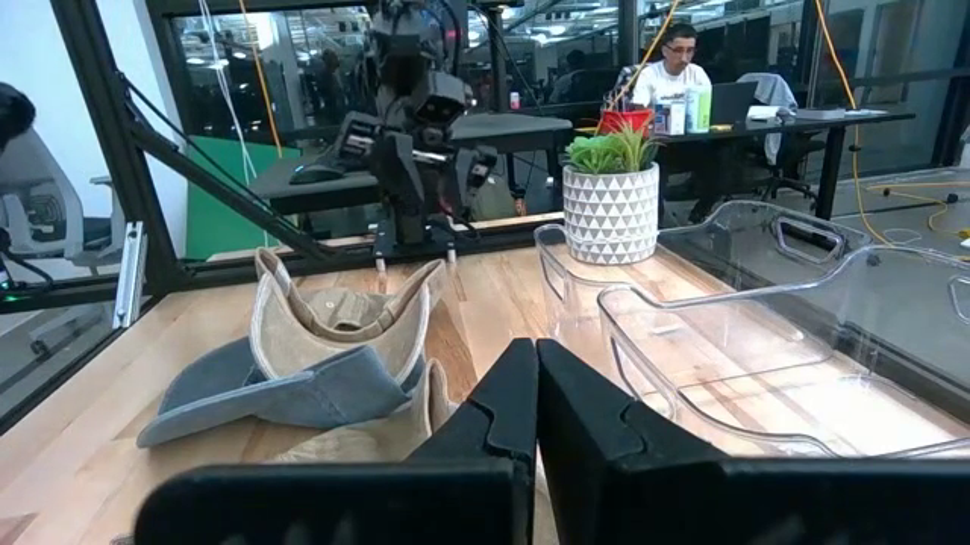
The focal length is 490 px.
Please say distance from gripper finger tip until the blue-grey fabric seen at x=344, y=392. Answer: About 0.28 meters
